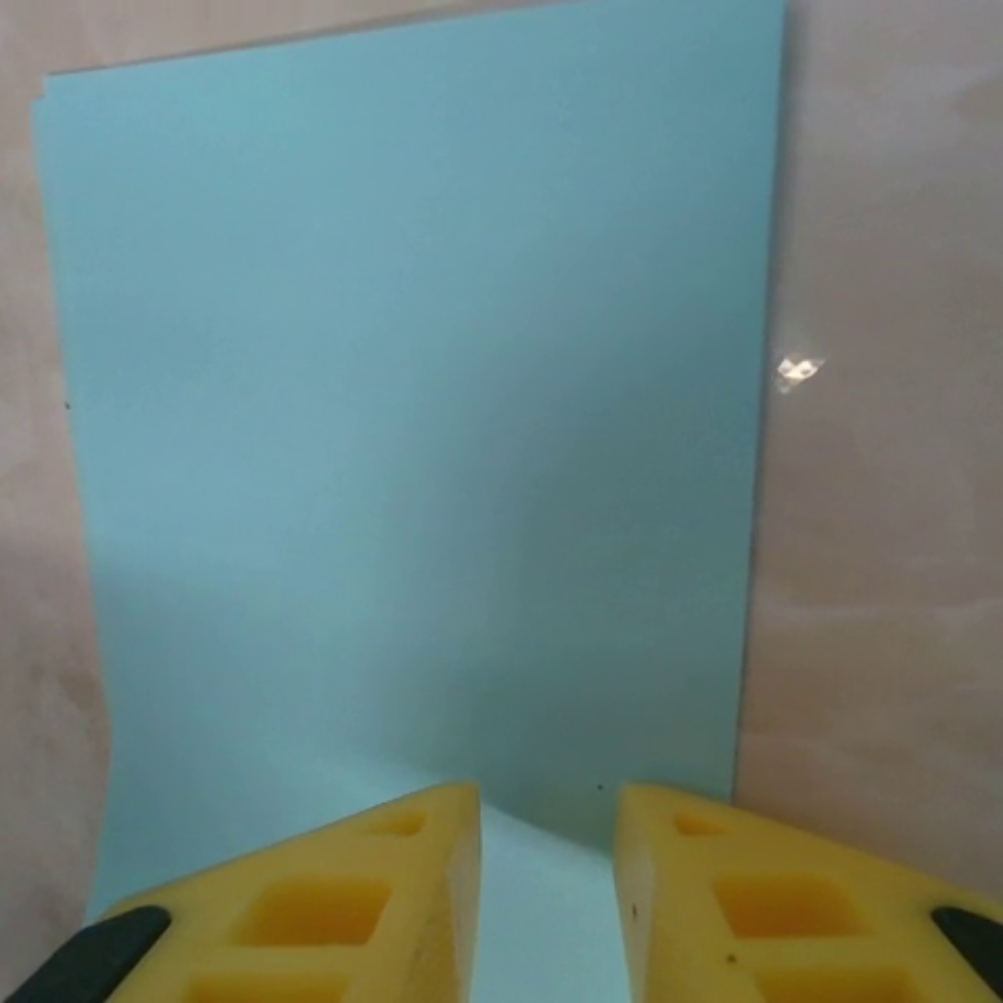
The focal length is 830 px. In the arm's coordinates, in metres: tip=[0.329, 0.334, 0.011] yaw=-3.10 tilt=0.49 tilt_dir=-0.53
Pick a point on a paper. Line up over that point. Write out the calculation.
Paper: at (410, 293)
Where the gripper would land: (557, 816)
Gap right in the image ≈ -0.016 m
Gap up in the image ≈ 0.059 m
Image right, in the arm's axes = (cos(yaw), sin(yaw)) = (cos(-3.10), sin(-3.10)) = (-0.999, -0.042)
Image up, in the arm's axes = (-sin(yaw), cos(yaw)) = (0.042, -0.999)
Move = gap right · image right + gap up · image up = -0.016 · (-0.999, -0.042) + 0.059 · (0.042, -0.999) = (0.018, -0.058) m
Goal = tip + move = (0.329, 0.334) + (0.018, -0.058) = (0.347, 0.276) m
Length of the move = √(0.018² + (-0.058)²) = 0.061 m
Lined up before moving (within 0.02 m)? 0.061 ≥ 0.02, so no
